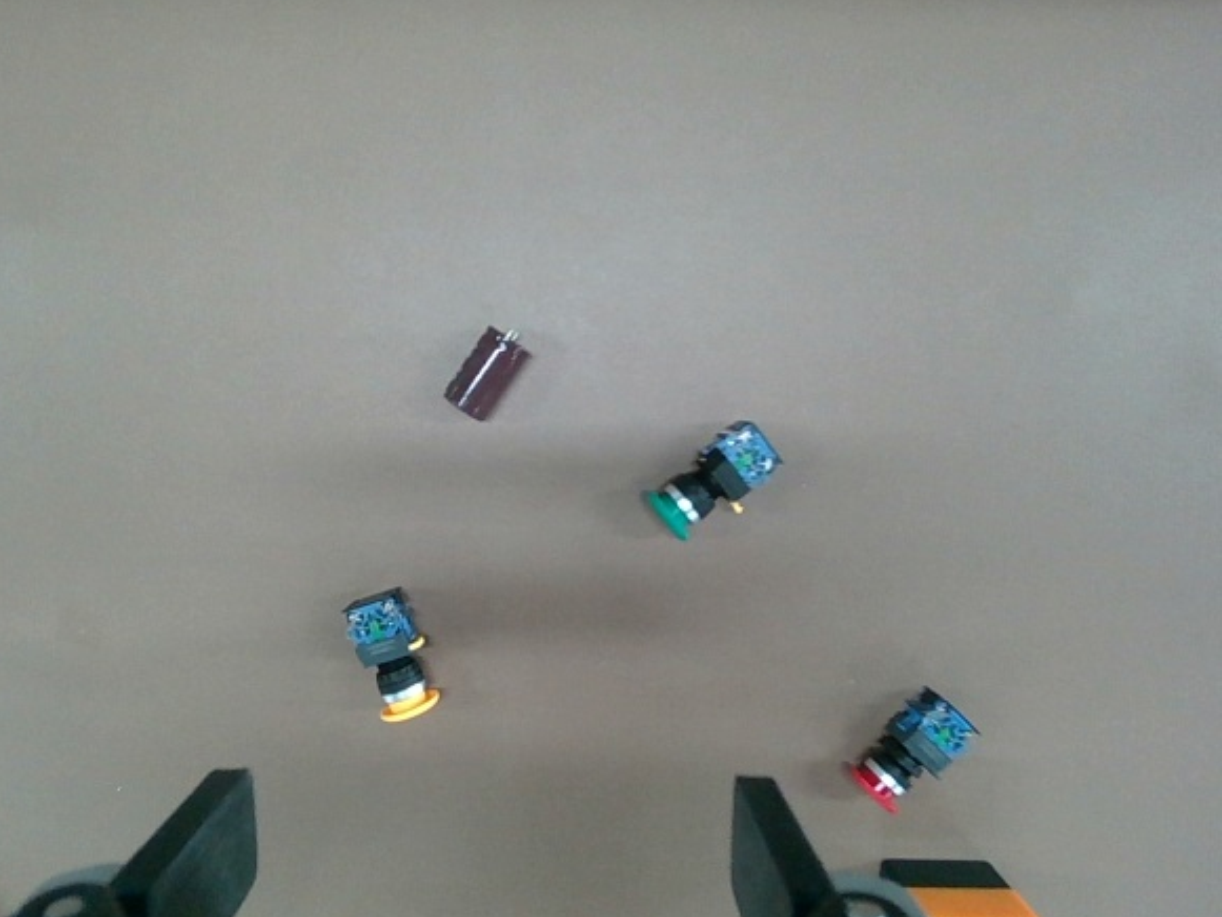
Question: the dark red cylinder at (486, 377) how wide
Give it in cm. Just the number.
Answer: 3.3

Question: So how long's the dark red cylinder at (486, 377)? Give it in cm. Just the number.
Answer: 5.3

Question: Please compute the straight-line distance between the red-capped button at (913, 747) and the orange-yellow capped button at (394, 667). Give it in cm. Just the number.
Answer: 33.4

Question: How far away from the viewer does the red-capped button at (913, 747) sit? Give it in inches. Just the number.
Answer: 20.3

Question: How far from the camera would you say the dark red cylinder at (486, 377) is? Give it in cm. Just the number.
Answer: 48.2

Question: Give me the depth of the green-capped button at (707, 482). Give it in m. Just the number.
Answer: 0.495

